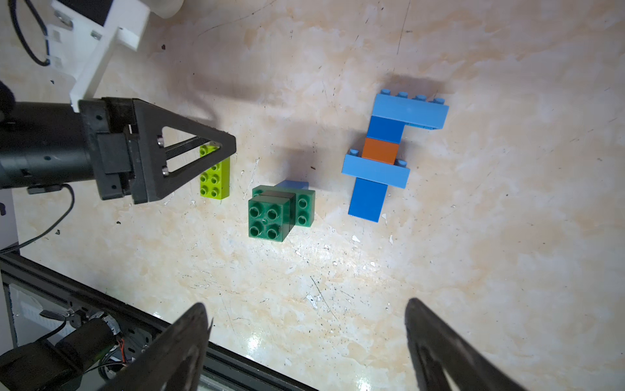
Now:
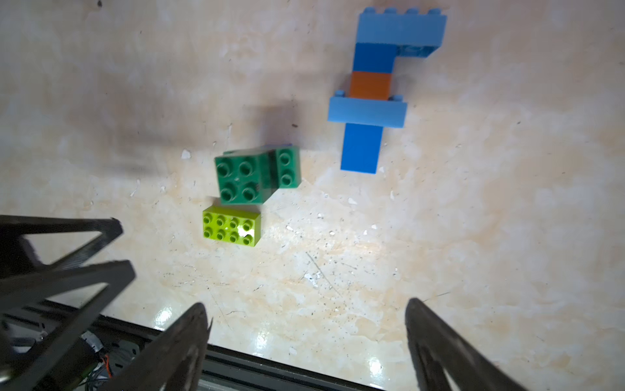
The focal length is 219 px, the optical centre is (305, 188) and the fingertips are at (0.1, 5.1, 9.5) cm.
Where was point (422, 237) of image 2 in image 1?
[414, 279]
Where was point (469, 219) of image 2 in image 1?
[458, 270]
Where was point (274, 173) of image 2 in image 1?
[292, 213]
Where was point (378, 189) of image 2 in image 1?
[379, 232]
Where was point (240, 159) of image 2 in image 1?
[269, 205]
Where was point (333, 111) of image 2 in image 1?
[346, 166]
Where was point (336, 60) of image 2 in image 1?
[354, 120]
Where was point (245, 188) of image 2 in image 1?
[270, 228]
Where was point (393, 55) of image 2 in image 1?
[402, 126]
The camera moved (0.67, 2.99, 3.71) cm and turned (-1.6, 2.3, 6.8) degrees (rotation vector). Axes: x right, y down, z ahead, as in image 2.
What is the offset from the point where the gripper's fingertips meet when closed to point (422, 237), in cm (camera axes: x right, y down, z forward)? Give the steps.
Match in image 1: (414, 279)
Lens distortion: small, but non-square pixels can throw off triangulation
Estimated depth ≈ 23.0 cm
Right of the camera ≈ 12.4 cm
Down from the camera ≈ 4.8 cm
From the fingertips = (right, down, depth) − fingertips = (12.4, 4.8, 23.0) − (0.1, 5.1, 9.5) = (12.3, -0.3, 13.5) cm
Between the fingers? no
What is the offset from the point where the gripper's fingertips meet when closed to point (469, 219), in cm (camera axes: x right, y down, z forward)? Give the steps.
Match in image 1: (458, 270)
Lens distortion: small, but non-square pixels can throw off triangulation
Estimated depth ≈ 21.8 cm
Right of the camera ≈ 16.4 cm
Down from the camera ≈ 2.9 cm
From the fingertips = (right, down, depth) − fingertips = (16.4, 2.9, 21.8) − (0.1, 5.1, 9.5) = (16.3, -2.2, 12.3) cm
Between the fingers? no
